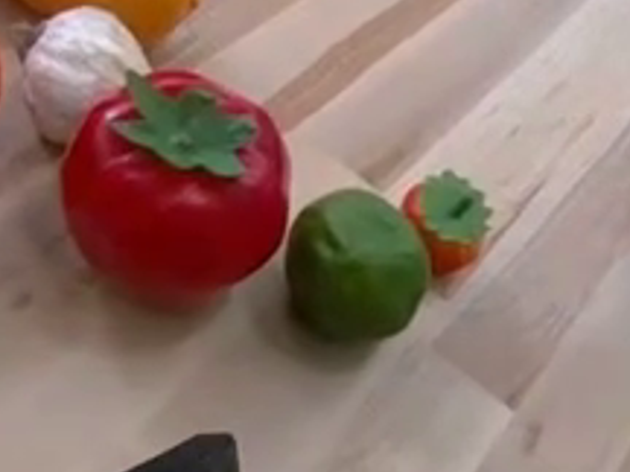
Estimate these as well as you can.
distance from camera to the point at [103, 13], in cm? roughly 34 cm
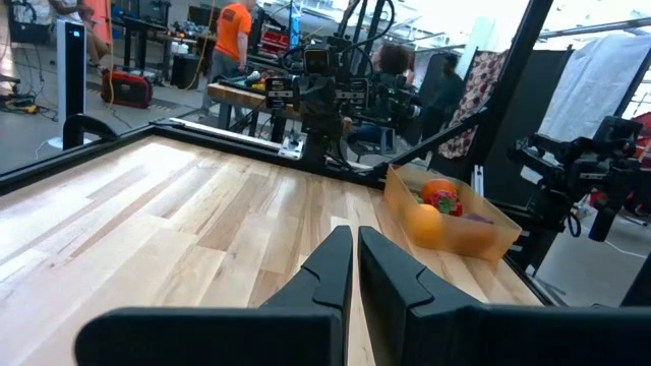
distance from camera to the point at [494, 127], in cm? roughly 73 cm
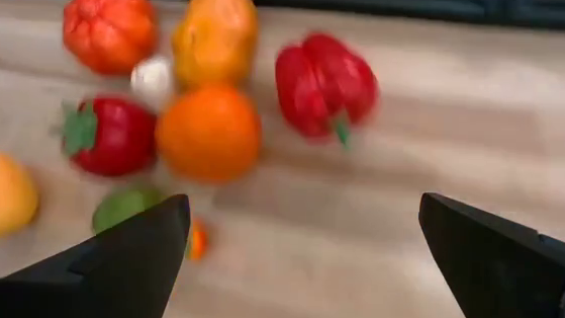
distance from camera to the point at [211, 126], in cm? roughly 22 cm
